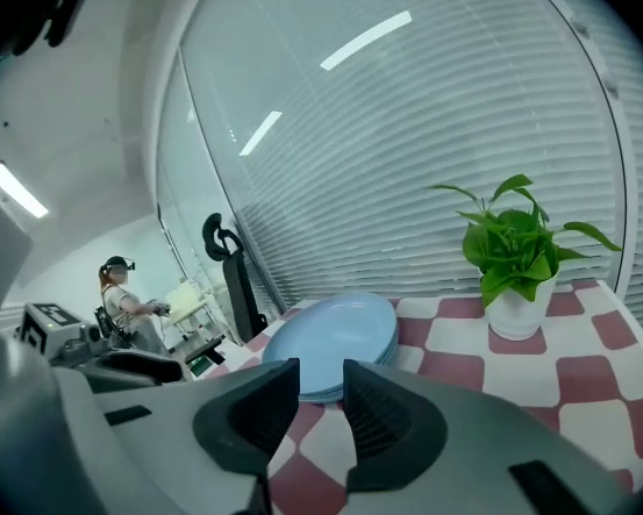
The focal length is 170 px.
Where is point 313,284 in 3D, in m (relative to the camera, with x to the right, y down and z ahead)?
(-0.029, 0.096, 0.623)

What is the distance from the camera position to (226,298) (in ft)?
3.50

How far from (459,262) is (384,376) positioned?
1.150 feet

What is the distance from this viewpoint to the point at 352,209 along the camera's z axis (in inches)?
16.47

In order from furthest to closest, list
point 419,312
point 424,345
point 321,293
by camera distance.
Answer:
1. point 321,293
2. point 419,312
3. point 424,345

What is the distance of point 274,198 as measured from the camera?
563 mm

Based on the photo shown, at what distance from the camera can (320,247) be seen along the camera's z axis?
53.3cm

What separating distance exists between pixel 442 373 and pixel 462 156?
1.143ft

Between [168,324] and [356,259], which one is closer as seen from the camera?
[356,259]

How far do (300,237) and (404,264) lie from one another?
32.6cm

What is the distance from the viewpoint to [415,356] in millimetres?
217

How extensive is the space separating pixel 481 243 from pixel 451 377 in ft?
0.59

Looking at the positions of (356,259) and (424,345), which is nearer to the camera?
(424,345)

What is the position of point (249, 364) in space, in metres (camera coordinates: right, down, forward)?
(-0.169, 0.248, 0.348)

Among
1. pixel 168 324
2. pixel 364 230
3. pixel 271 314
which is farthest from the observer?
pixel 168 324

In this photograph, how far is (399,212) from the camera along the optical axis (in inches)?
13.96

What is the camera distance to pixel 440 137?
25.0 cm

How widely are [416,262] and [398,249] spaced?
5.1cm

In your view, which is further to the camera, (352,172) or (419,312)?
(352,172)

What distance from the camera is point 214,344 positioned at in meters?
0.84

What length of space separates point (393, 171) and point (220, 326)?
1502 mm

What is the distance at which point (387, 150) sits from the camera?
12.47 inches

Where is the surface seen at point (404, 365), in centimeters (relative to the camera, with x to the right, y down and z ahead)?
(12.0, 15.4, 21.1)
